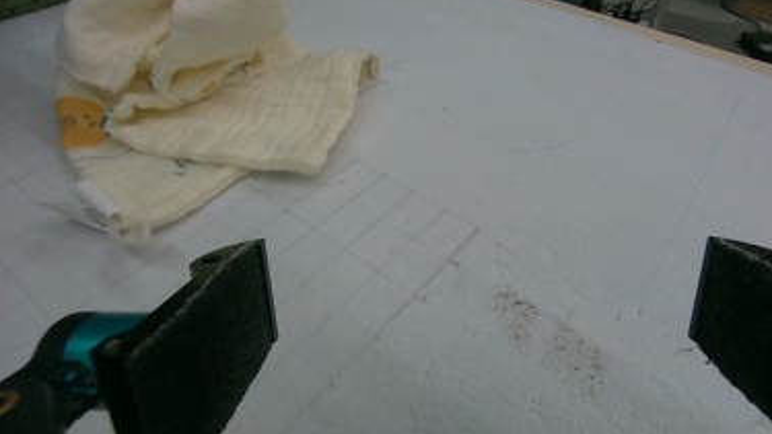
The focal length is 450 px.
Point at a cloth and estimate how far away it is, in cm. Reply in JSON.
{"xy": [198, 101], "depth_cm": 25.5}
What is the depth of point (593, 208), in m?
0.22
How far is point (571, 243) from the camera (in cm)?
20.3
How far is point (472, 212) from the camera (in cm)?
21.3
